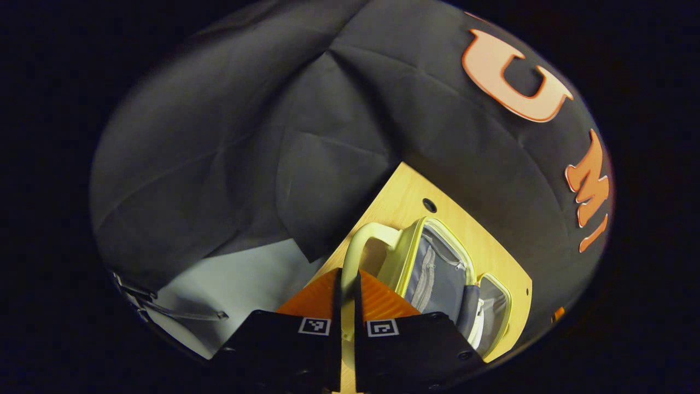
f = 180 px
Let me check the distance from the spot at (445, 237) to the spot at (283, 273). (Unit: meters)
0.964 m
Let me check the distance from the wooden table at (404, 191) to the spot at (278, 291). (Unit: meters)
0.914 m
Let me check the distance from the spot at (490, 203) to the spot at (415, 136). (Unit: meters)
0.387 m
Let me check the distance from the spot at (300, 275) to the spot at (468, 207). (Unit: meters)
0.986 m
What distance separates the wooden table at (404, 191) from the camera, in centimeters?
47.8 cm
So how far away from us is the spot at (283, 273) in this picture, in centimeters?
91.8 cm
